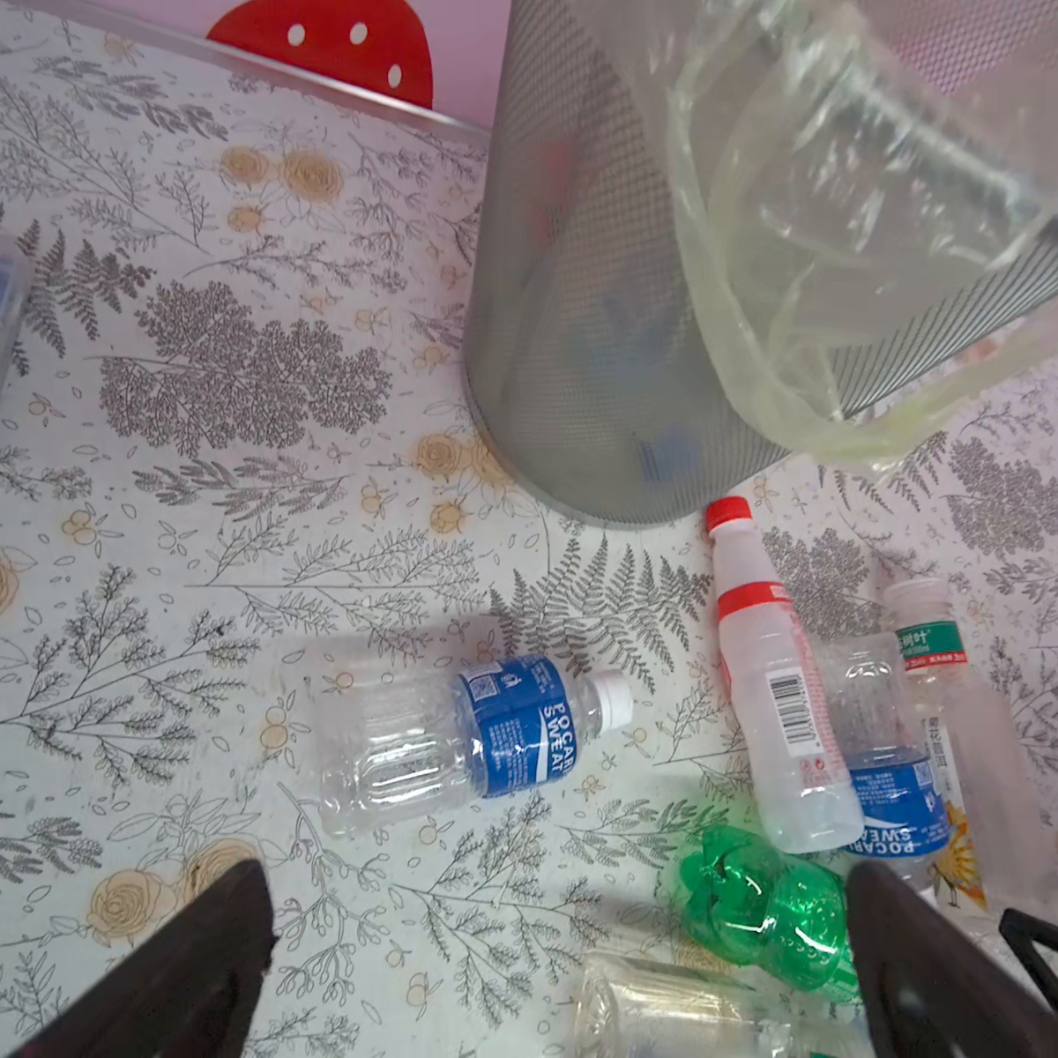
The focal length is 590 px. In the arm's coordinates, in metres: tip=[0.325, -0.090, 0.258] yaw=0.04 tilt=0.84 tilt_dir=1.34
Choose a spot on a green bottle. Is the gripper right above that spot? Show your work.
Green bottle: at (761, 901)
Spot straight below the gripper: (427, 814)
Offset right in the image ≈ 0.167 m
Offset up in the image ≈ -0.041 m
Image right, in the arm's axes = (cos(yaw), sin(yaw)) = (cos(0.04), sin(0.04)) = (0.999, 0.040)
Image up, in the arm's axes = (-sin(yaw), cos(yaw)) = (-0.040, 0.999)
Move = offset right * image right + offset up * image up = 0.167 * (0.999, 0.040) + (-0.041) * (-0.040, 0.999) = (0.168, -0.034) m
New position = tip + move = (0.325, -0.090) + (0.168, -0.034) = (0.493, -0.124) m
Distance to move = sqrt(0.168^2 + (-0.034)^2) = 0.171 m
Lined up (within 0.02 m)? 0.171 >= 0.02, so no
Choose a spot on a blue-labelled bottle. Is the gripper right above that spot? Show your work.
Blue-labelled bottle: at (426, 743)
Spot straight below the gripper: (427, 814)
Offset right in the image ≈ -0.004 m
Offset up in the image ≈ 0.034 m
Image right, in the arm's axes = (cos(yaw), sin(yaw)) = (cos(0.04), sin(0.04)) = (0.999, 0.040)
Image up, in the arm's axes = (-sin(yaw), cos(yaw)) = (-0.040, 0.999)
Move = offset right * image right + offset up * image up = -0.004 * (0.999, 0.040) + 0.034 * (-0.040, 0.999) = (-0.005, 0.034) m
New position = tip + move = (0.325, -0.090) + (-0.005, 0.034) = (0.320, -0.056) m
Distance to move = sqrt((-0.005)^2 + 0.034^2) = 0.034 m
Lined up (within 0.02 m)? 0.034 >= 0.02, so no
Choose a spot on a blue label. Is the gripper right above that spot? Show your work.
Blue label: at (520, 707)
Spot straight below the gripper: (427, 814)
Offset right in the image ≈ 0.036 m
Offset up in the image ≈ 0.047 m
Image right, in the arm's axes = (cos(yaw), sin(yaw)) = (cos(0.04), sin(0.04)) = (0.999, 0.040)
Image up, in the arm's axes = (-sin(yaw), cos(yaw)) = (-0.040, 0.999)
Move = offset right * image right + offset up * image up = 0.036 * (0.999, 0.040) + 0.047 * (-0.040, 0.999) = (0.034, 0.048) m
New position = tip + move = (0.325, -0.090) + (0.034, 0.048) = (0.359, -0.042) m
Distance to move = sqrt(0.034^2 + 0.048^2) = 0.059 m
Lined up (within 0.02 m)? 0.059 >= 0.02, so no
